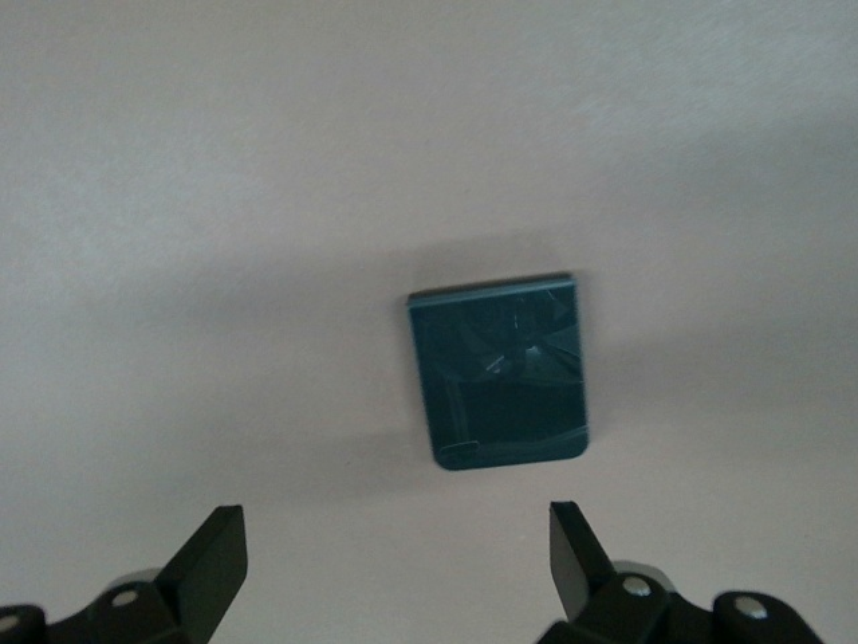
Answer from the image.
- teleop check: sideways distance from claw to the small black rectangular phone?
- Right 4.1 cm.
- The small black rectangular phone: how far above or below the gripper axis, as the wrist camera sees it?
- Up 3.2 cm.
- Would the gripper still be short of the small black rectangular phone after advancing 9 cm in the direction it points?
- No.
